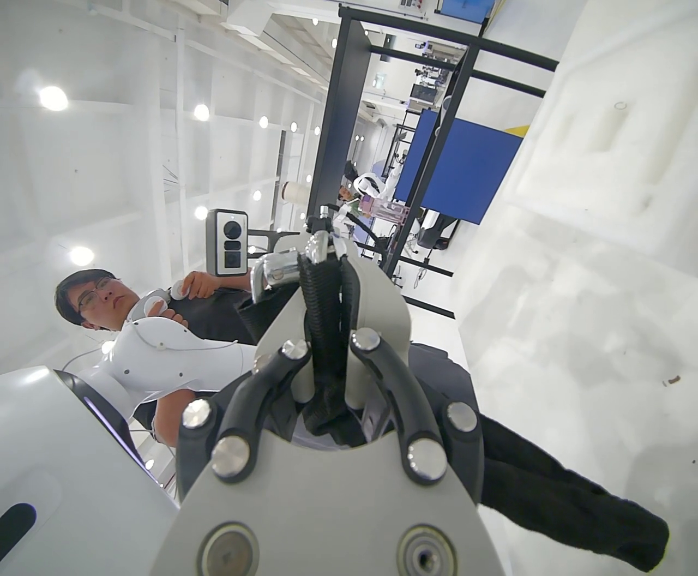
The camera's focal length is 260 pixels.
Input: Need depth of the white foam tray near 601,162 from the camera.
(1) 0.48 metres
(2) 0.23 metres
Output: 2
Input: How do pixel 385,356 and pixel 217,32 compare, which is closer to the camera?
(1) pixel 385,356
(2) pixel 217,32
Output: 1
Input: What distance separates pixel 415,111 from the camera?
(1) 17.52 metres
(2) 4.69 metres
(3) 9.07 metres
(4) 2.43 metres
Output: 2
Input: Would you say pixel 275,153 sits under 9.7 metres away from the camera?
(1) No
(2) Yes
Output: 2
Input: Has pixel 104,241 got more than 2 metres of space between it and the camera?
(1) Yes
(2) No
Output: 1
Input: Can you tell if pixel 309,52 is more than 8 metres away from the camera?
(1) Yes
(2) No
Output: 2
